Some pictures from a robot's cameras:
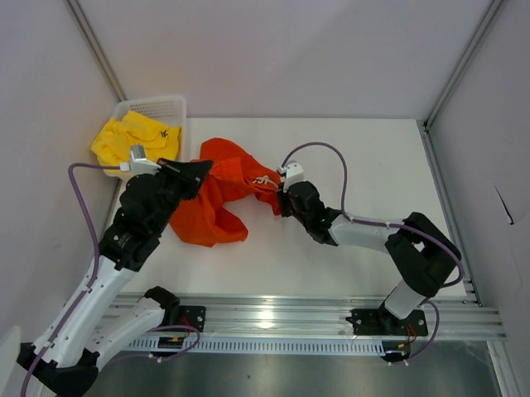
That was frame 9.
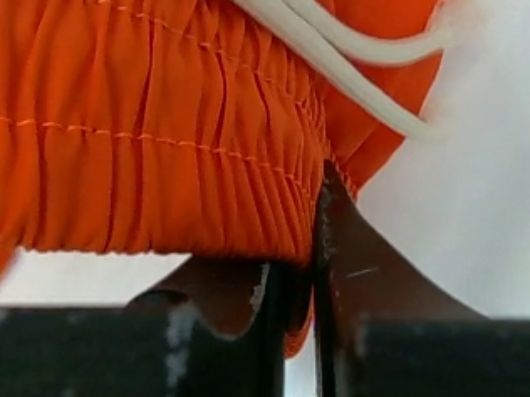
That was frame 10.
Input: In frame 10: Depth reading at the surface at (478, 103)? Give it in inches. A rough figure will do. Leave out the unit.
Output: 10
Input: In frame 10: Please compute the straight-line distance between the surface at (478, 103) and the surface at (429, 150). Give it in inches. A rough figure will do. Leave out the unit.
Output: 1
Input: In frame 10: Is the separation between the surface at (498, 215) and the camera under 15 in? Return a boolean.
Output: true
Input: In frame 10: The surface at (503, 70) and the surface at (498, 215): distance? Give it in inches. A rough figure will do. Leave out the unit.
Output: 2
